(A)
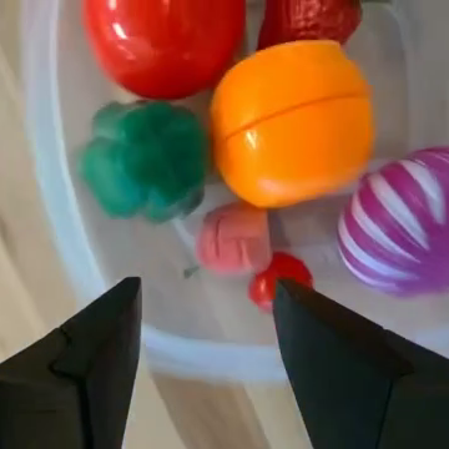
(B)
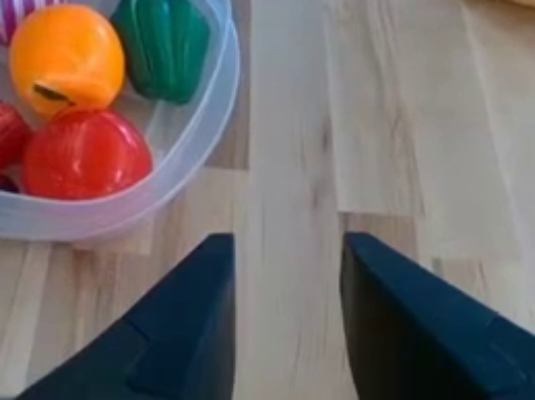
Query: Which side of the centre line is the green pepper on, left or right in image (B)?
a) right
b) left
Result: b)
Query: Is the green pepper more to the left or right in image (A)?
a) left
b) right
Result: a)
